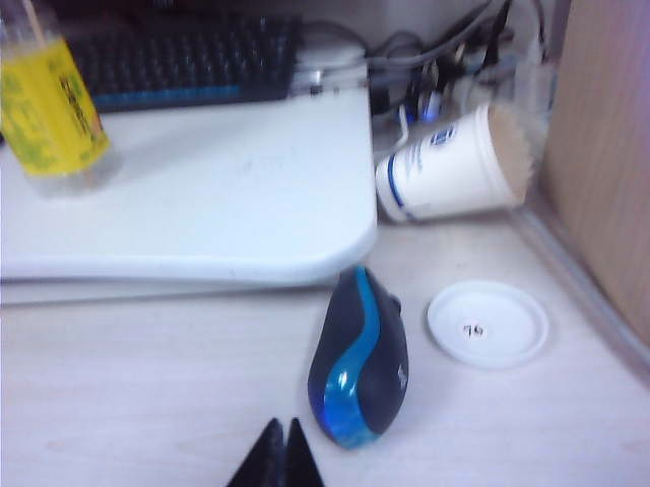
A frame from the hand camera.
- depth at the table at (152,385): 27.8cm
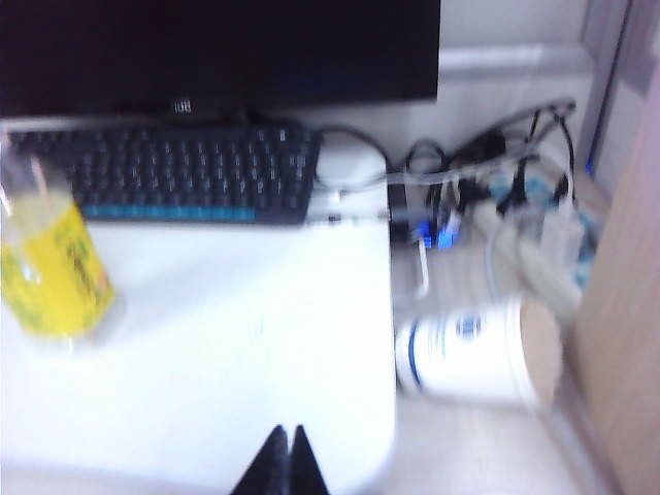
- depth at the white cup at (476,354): 29.9cm
